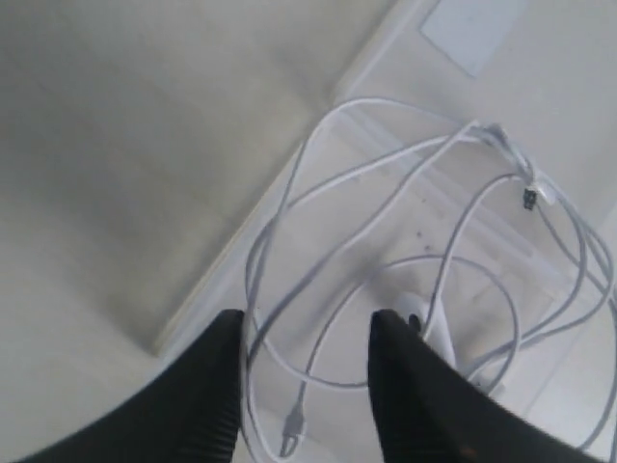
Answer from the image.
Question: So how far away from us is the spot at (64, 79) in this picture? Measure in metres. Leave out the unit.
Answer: 0.135

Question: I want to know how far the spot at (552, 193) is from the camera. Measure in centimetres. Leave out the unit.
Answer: 16.9

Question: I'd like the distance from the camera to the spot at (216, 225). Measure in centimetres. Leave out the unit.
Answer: 14.7

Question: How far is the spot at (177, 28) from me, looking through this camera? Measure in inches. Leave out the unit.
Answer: 5.5

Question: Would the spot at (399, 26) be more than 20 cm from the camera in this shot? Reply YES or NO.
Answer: NO

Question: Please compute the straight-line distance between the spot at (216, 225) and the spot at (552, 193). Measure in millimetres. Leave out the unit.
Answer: 118

